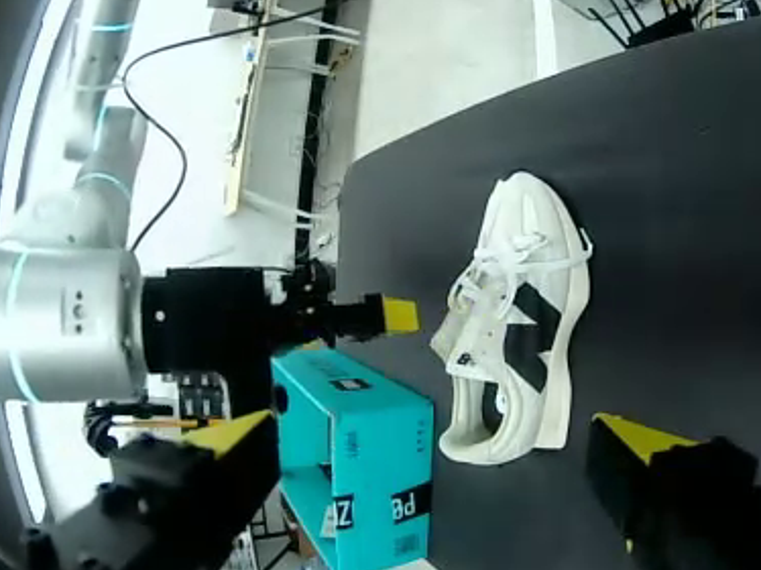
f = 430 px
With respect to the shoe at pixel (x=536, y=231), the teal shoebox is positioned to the left in the frame.
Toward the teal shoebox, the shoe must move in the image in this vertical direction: down.
